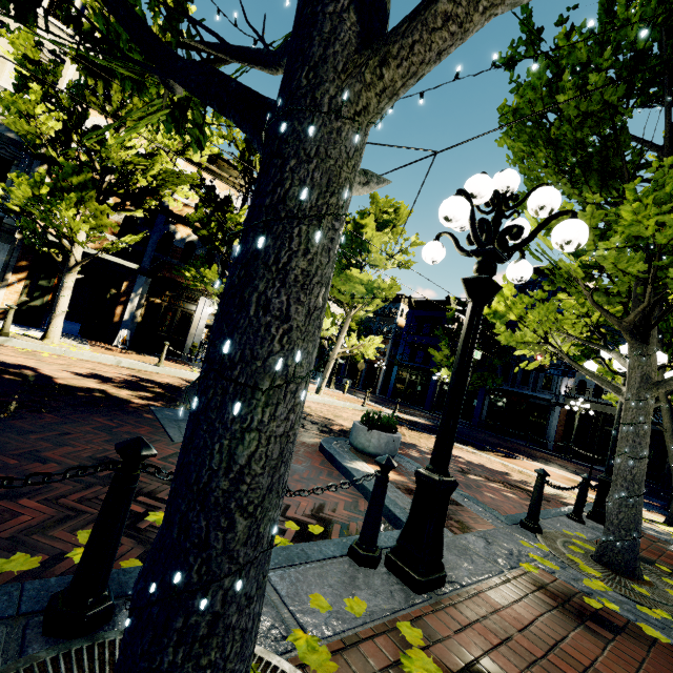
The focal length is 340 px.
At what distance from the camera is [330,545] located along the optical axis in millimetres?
2926

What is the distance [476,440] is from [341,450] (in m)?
13.5

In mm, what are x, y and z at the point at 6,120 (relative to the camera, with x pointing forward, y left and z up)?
(8523, 8350, 5474)

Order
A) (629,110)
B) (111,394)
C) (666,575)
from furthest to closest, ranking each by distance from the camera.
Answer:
(111,394)
(666,575)
(629,110)

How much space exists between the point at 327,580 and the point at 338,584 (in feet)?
0.26

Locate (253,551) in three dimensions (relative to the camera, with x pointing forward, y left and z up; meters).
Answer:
(0.86, 0.21, -0.55)

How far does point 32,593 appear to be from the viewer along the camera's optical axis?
1692 millimetres

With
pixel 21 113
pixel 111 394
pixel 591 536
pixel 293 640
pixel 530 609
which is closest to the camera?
pixel 293 640

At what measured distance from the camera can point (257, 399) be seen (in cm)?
84

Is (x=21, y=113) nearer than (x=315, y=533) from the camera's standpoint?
No

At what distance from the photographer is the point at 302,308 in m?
0.88

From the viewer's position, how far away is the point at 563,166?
15.8 feet

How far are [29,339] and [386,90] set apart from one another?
1244 centimetres

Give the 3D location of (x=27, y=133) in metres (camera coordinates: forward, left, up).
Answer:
(8.86, 8.13, 5.36)

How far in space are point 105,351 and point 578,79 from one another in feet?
45.8

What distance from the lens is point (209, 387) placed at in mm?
861

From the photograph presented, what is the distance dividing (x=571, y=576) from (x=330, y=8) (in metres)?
5.13

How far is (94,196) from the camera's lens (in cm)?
940

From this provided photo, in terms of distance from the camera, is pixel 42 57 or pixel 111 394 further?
pixel 42 57

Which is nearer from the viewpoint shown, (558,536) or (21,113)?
(558,536)

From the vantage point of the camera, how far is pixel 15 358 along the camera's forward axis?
24.6ft

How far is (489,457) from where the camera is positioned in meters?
12.1

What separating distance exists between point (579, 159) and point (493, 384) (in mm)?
26834
